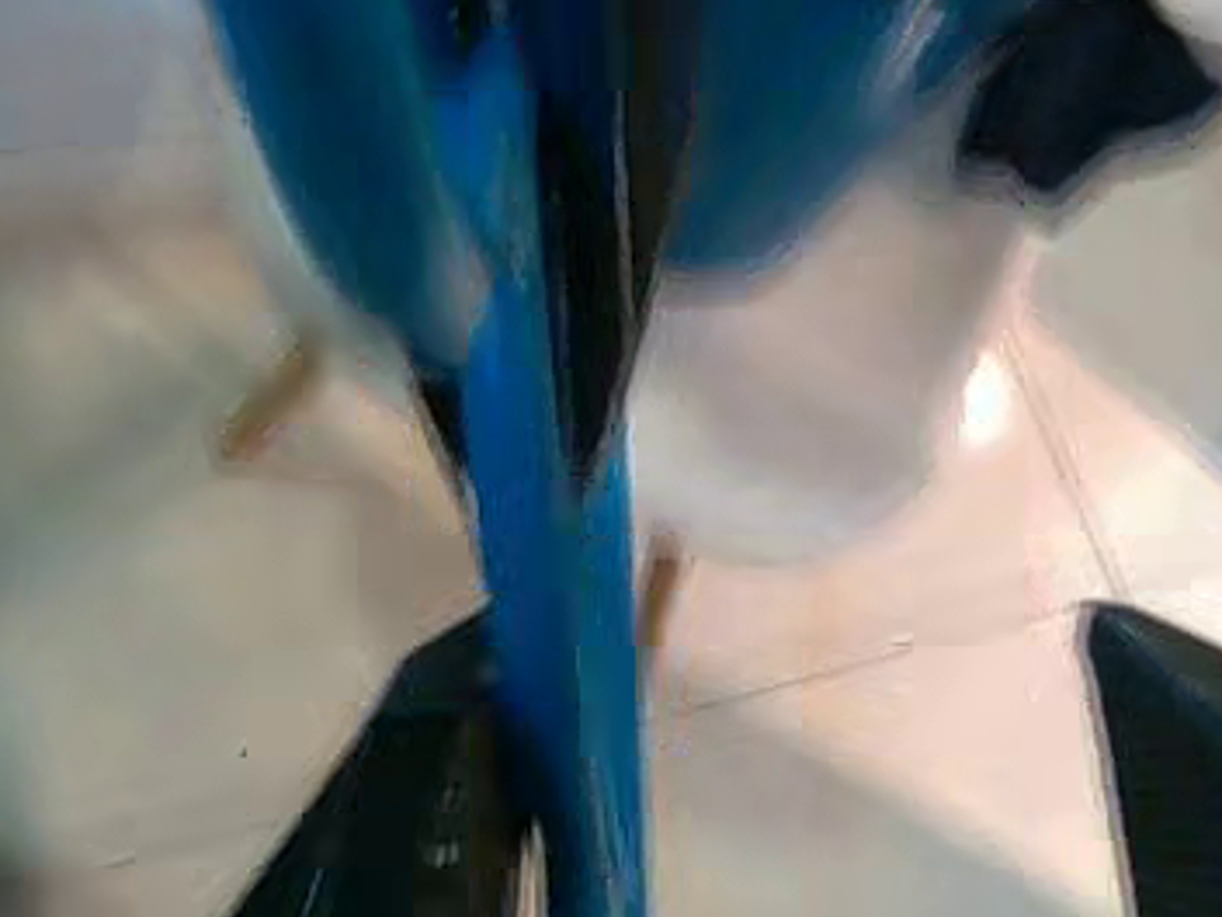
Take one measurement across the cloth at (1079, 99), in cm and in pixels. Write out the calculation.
Actual span ≈ 8.2 cm
Edges: (1004, 170), (1165, 21)
Span in pixels = sqrt((1165 - 1004)^2 + (170 - 21)^2) = 219 px
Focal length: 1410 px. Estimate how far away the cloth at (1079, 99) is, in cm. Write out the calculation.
Depth = focal length * actual span / span in pixels = 1410 * 8.2 / 219 = 52.8 cm
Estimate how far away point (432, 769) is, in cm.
8.6
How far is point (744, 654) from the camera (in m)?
1.078
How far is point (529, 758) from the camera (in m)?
0.094
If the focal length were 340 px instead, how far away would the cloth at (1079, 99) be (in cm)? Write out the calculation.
Depth = focal length * actual span / span in pixels = 340 * 8.2 / 219 = 12.7 cm
